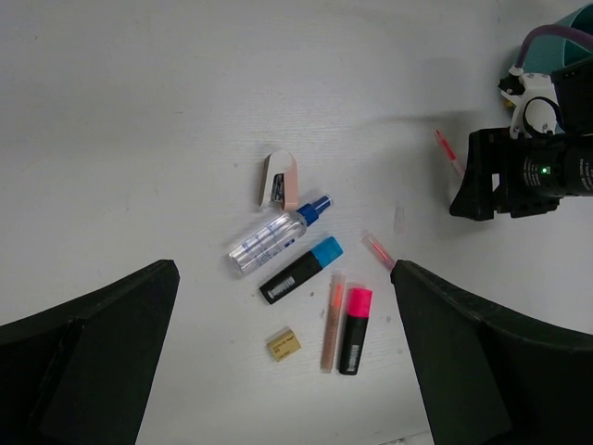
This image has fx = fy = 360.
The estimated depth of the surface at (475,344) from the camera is 3 inches.
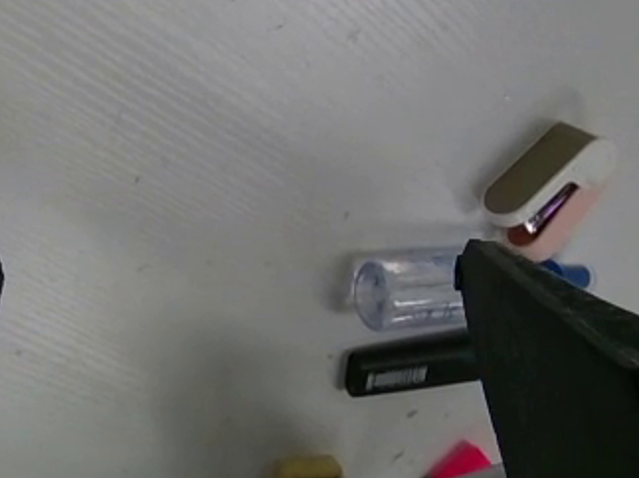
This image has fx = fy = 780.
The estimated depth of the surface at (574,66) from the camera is 15 inches.
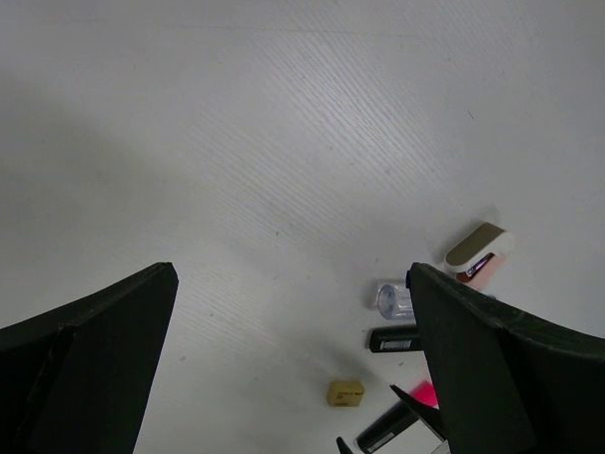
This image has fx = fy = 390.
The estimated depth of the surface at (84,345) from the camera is 4 inches.
